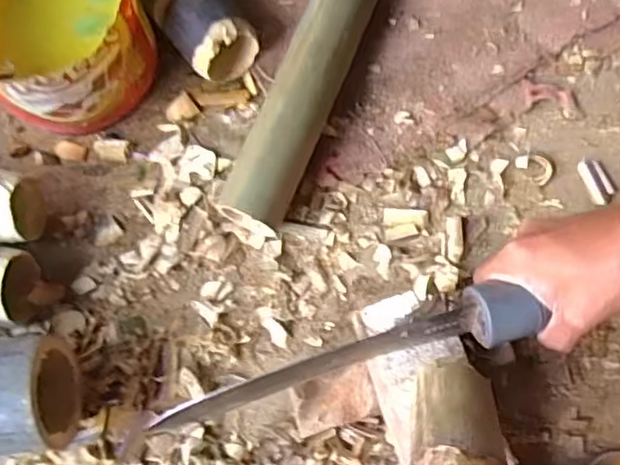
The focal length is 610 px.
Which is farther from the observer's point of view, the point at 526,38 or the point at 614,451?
the point at 526,38

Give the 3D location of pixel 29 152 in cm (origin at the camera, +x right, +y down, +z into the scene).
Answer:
(-24.0, -6.8, 53.6)

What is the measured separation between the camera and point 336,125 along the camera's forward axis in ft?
1.73

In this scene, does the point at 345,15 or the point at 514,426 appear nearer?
the point at 514,426

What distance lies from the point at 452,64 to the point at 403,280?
19.9 centimetres

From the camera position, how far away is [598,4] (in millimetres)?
549

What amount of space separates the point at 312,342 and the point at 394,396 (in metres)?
0.11

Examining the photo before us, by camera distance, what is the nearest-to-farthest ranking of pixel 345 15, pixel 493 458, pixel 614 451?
1. pixel 493 458
2. pixel 614 451
3. pixel 345 15

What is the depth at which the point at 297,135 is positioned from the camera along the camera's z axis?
48.6cm

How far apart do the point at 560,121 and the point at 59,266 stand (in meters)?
0.44

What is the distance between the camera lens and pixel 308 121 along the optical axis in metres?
0.49

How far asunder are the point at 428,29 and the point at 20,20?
35.2 cm

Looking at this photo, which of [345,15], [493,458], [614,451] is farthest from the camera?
[345,15]

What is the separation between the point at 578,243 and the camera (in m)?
0.35

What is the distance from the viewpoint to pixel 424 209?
51.0 cm

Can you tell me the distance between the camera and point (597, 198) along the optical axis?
19.84 inches

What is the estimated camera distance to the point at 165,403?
0.47 meters

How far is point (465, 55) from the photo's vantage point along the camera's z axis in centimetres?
54.0

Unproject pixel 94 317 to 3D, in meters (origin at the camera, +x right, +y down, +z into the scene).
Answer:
(-0.172, 0.069, 0.492)

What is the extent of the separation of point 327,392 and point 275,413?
0.175 ft

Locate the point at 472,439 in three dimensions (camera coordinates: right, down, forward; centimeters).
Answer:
(8.4, 10.7, 30.6)

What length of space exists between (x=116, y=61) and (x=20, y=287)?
0.19 meters

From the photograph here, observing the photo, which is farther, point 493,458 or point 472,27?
point 472,27
